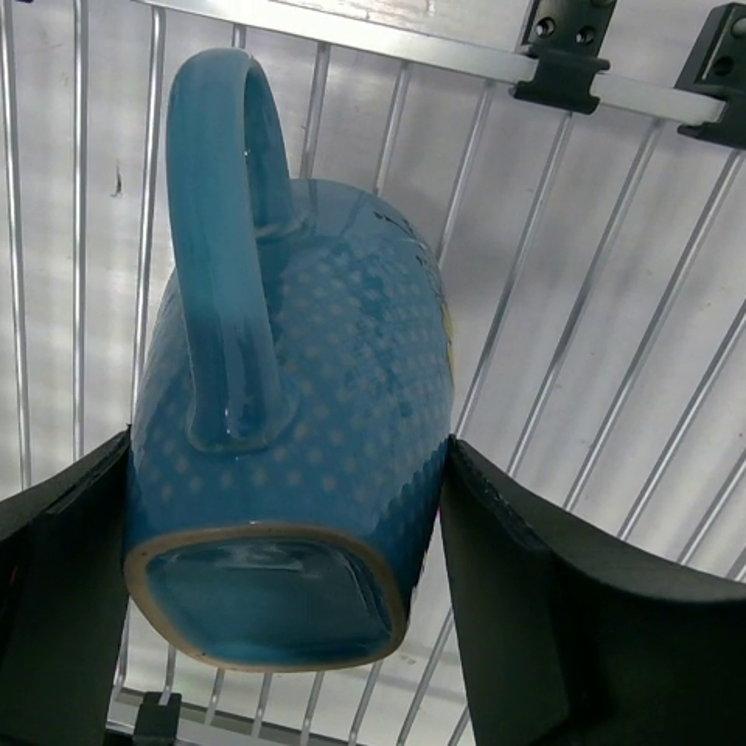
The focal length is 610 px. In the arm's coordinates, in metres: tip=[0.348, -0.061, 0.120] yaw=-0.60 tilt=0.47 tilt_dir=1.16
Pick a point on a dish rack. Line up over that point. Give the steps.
Dish rack: at (628, 264)
Spot straight below the gripper: (296, 449)
Gap right in the image ≈ 0.110 m
Gap up in the image ≈ 0.023 m
Image right, in the arm's axes = (cos(yaw), sin(yaw)) = (cos(-0.60), sin(-0.60)) = (0.825, -0.565)
Image up, in the arm's axes = (-sin(yaw), cos(yaw)) = (0.565, 0.825)
Move = gap right × image right + gap up × image up = 0.110 × (0.825, -0.565) + 0.023 × (0.565, 0.825) = (0.104, -0.043) m
New position = tip + move = (0.348, -0.061) + (0.104, -0.043) = (0.452, -0.104) m
Distance to move = √(0.104² + (-0.043)²) = 0.113 m
Lined up already (within 0.02 m)? 0.113 ≥ 0.02, so no
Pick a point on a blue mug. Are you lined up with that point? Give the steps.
Blue mug: at (294, 415)
Spot straight below the gripper: (296, 449)
Gap right in the image ≈ 0.005 m
Gap up in the image ≈ 0.029 m
Image right, in the arm's axes = (cos(yaw), sin(yaw)) = (cos(-0.60), sin(-0.60)) = (0.825, -0.565)
Image up, in the arm's axes = (-sin(yaw), cos(yaw)) = (0.565, 0.825)
Move = gap right × image right + gap up × image up = 0.005 × (0.825, -0.565) + 0.029 × (0.565, 0.825) = (0.021, 0.021) m
New position = tip + move = (0.348, -0.061) + (0.021, 0.021) = (0.369, -0.040) m
Distance to move = √(0.021² + 0.021²) = 0.030 m
Lined up (within 0.02 m)? 0.030 ≥ 0.02, so no
